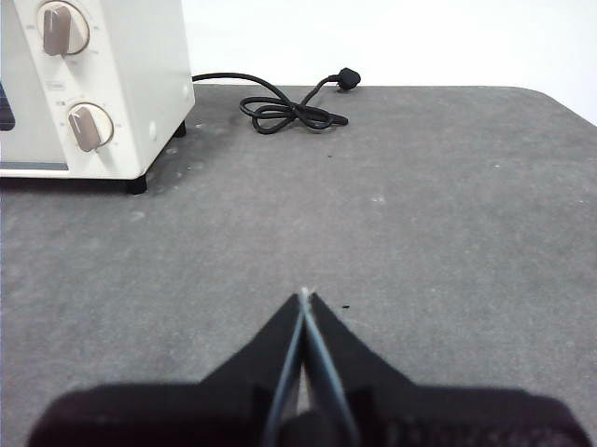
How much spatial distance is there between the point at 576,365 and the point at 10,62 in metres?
0.452

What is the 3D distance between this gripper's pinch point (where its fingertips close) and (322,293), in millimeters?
171

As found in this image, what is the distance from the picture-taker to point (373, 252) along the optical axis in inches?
13.53

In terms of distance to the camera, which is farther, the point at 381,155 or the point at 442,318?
the point at 381,155

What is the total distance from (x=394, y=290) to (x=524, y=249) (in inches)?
5.04

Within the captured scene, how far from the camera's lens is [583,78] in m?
0.718

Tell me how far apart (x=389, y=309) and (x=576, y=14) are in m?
0.654

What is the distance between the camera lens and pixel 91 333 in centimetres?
26.9

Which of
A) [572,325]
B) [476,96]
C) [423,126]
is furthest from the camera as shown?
[476,96]

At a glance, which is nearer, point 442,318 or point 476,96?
point 442,318

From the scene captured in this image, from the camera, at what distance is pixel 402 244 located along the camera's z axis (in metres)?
0.354

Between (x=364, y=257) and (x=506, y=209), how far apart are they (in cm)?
16.3

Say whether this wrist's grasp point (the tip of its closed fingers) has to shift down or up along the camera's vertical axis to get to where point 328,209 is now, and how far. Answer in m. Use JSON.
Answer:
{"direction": "up", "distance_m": 0.037}

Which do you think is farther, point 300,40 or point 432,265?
point 300,40

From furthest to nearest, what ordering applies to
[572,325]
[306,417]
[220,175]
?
1. [220,175]
2. [572,325]
3. [306,417]

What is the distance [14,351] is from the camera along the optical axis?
0.256 metres

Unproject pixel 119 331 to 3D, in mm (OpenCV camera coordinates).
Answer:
(-119, 71, 271)

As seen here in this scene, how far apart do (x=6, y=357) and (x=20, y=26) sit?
0.235 meters

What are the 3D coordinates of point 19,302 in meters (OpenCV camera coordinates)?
(-0.197, 0.055, 0.290)

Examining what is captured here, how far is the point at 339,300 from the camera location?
0.298m

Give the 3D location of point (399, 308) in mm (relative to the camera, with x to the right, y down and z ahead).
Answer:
(65, 60, 292)

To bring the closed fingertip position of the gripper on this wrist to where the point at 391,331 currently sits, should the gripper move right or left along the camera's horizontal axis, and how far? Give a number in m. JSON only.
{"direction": "right", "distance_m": 0.056}

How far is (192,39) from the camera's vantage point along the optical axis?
2.317 ft

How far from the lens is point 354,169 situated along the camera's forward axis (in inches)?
18.52

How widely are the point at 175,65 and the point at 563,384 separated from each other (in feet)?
1.488

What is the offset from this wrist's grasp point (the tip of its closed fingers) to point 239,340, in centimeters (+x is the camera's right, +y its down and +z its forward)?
(-4.2, 4.9, 13.3)

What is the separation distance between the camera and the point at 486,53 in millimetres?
704
